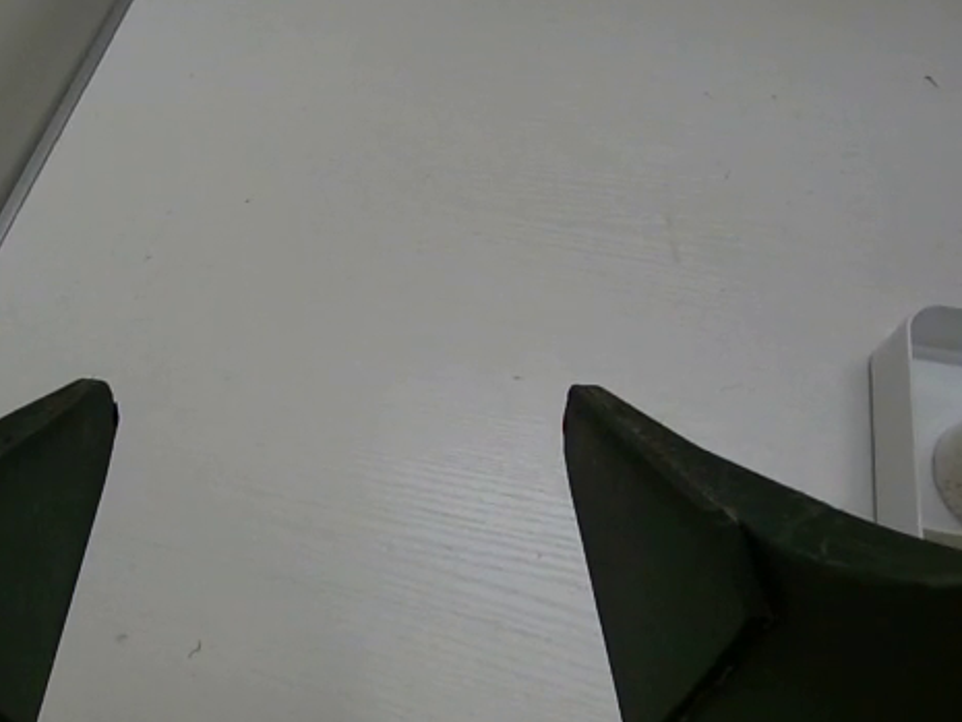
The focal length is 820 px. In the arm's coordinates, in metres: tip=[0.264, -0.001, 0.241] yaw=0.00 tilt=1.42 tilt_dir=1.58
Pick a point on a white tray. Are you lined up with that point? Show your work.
White tray: pixel (946, 363)
Going straight down, the gripper lands at: (387, 624)
Offset right in the image ≈ 0.263 m
Offset up in the image ≈ 0.110 m
Image right, in the arm's axes = (cos(yaw), sin(yaw)) = (cos(0.00), sin(0.00)) = (1.000, 0.000)
Image up, in the arm's axes = (-sin(yaw), cos(yaw)) = (0.000, 1.000)
Move = offset right × image right + offset up × image up = 0.263 × (1.000, 0.000) + 0.110 × (0.000, 1.000) = (0.263, 0.110) m
New position = tip + move = (0.264, -0.001) + (0.263, 0.110) = (0.527, 0.109) m
Distance to move = √(0.263² + 0.110²) = 0.285 m
Lined up (within 0.02 m)? 0.285 ≥ 0.02, so no
